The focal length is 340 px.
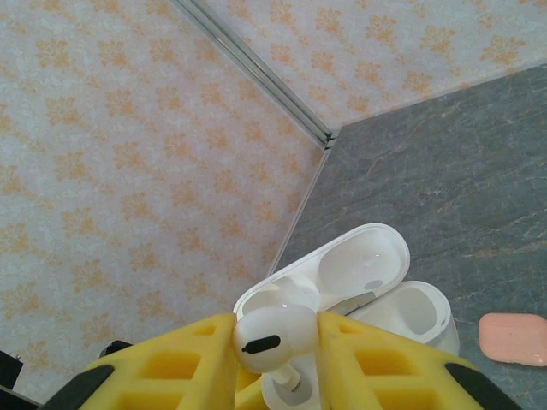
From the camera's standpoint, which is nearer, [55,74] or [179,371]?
[179,371]

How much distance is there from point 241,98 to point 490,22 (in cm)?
48.0

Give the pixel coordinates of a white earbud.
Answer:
(282,321)

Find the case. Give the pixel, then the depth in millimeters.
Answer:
(414,311), 102 millimeters

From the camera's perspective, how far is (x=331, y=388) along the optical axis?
0.237 feet

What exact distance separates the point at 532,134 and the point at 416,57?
0.239m

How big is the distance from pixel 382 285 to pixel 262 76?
73.7 cm

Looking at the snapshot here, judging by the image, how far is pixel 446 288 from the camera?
0.398 metres

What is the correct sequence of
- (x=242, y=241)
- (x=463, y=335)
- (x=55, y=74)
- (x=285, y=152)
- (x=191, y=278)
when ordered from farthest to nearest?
(x=285, y=152)
(x=242, y=241)
(x=191, y=278)
(x=55, y=74)
(x=463, y=335)

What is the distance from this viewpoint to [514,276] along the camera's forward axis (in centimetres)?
35.1

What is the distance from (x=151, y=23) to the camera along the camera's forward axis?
2.130 ft

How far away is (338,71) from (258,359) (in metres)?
0.695

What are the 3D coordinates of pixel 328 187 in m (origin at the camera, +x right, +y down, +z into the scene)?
(0.115, -0.036, 0.703)

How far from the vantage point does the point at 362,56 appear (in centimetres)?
62.6

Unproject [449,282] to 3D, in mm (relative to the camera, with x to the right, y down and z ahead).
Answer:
(212, 93, 399)

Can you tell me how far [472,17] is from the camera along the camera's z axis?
480 mm

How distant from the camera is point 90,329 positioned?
22.49 inches

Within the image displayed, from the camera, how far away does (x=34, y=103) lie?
21.23 inches

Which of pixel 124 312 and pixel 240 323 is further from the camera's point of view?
pixel 124 312
